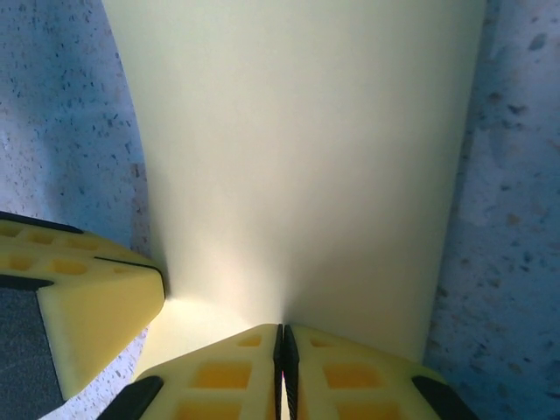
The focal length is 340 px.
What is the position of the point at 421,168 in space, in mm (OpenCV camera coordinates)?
(26, -8, 64)

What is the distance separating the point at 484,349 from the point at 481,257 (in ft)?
0.06

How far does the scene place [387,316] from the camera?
2.94 inches

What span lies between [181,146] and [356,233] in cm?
5.8

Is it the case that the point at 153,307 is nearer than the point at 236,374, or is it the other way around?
the point at 236,374

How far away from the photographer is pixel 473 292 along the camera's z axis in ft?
0.21

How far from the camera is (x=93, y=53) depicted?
0.383 feet

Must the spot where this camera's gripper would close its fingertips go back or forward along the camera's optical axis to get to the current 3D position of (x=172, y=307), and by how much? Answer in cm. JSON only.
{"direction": "forward", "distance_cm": 3.1}

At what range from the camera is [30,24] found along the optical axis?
0.14 m

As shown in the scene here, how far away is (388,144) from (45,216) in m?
0.18

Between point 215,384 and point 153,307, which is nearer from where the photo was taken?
point 215,384

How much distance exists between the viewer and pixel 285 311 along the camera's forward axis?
0.09m

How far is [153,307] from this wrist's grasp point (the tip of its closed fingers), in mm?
51

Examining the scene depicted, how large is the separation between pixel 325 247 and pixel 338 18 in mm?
48

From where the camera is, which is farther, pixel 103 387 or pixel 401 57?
pixel 103 387

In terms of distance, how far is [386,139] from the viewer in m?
0.07

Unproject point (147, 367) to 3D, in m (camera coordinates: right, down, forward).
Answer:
(-0.058, 0.066, 0.147)

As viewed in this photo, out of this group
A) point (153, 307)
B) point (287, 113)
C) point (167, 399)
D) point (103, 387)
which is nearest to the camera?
point (167, 399)

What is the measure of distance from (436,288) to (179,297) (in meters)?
0.09

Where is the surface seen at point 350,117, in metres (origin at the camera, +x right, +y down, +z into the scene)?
(0.014, -0.019, 0.069)

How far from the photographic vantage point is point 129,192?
4.85 inches

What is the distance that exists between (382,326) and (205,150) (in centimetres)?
6.4

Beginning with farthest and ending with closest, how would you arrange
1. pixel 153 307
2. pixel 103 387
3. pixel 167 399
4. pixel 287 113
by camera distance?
1. pixel 103 387
2. pixel 153 307
3. pixel 287 113
4. pixel 167 399

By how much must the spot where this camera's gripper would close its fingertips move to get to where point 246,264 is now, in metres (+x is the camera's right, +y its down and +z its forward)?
(-0.011, -0.020, 0.003)

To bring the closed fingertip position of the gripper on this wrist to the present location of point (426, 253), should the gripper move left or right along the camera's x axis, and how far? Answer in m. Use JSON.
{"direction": "right", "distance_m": 0.027}

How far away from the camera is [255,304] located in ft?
0.32

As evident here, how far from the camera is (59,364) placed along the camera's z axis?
9.0 centimetres
